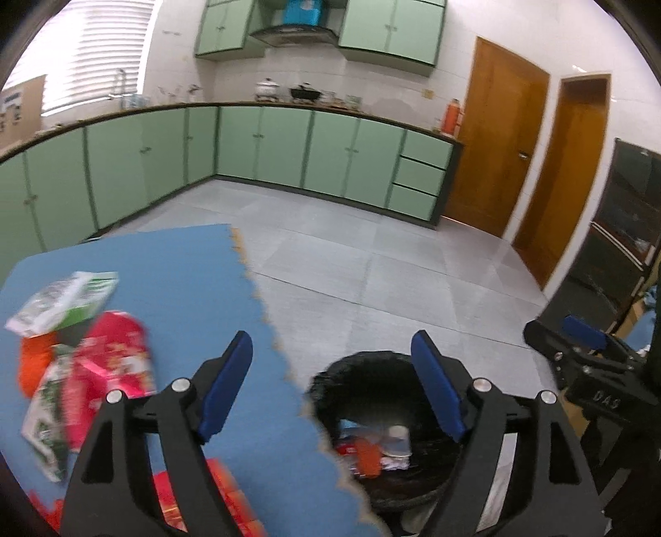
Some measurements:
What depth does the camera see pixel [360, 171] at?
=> ~1.9 m
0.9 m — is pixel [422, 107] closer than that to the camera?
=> No
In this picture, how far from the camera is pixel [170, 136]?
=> ~1.4 m
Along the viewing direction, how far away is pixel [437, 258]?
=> ~1.6 m
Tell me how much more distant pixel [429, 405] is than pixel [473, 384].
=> ~0.4 m
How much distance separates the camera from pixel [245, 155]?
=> ~2.0 m
